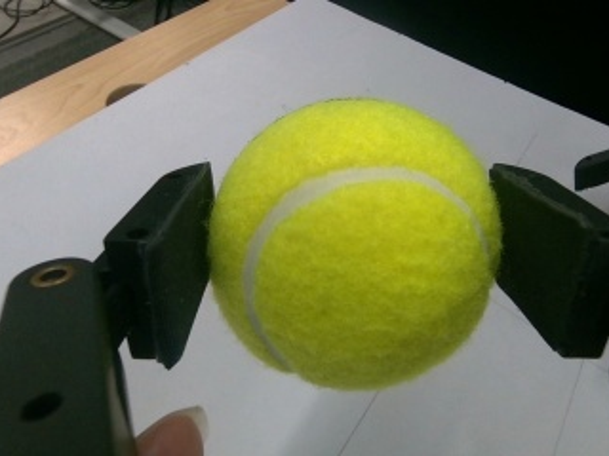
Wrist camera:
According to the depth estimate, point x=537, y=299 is 8.8cm from the camera.
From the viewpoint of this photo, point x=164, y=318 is 8.2cm away.
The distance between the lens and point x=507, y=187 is 9.7cm.
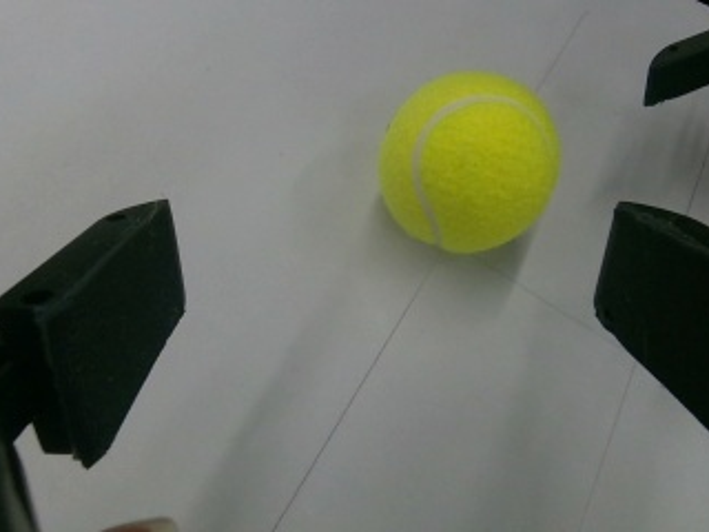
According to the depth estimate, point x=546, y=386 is 18.8cm from the camera.
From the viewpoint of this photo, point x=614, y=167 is 24.1cm away.
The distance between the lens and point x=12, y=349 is 6.3cm.
